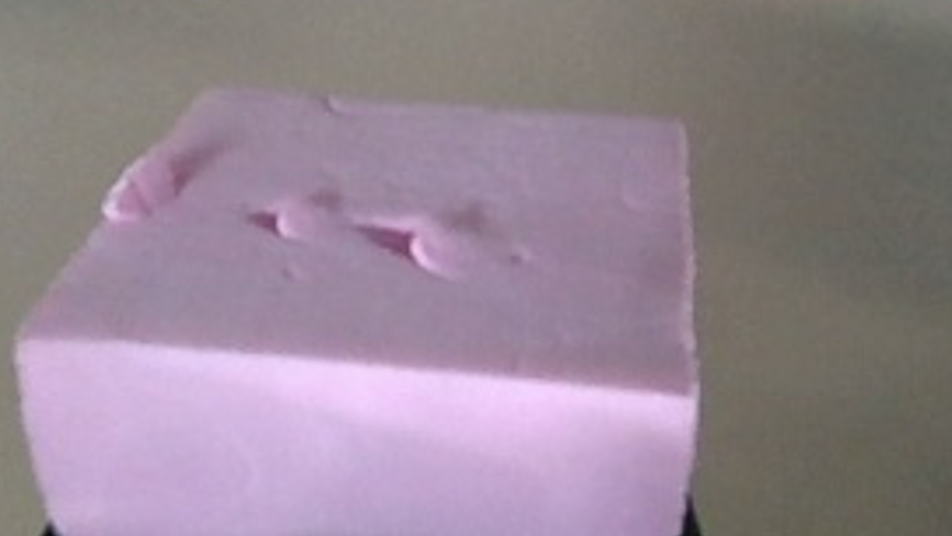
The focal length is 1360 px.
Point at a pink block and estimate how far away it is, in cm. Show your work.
Location: (358, 373)
Opposite edges: (32, 453), (684, 499)
Size in the image = √((684 − 32)² + (499 − 453)²) = 654 px
Physical size ≈ 6.1 cm
Depth = focal length × physical size ÷ size in the image = 1360 × 6.1 ÷ 654 = 12.7 cm
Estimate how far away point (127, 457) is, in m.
0.126
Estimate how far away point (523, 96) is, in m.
0.371
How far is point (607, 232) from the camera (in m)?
0.139
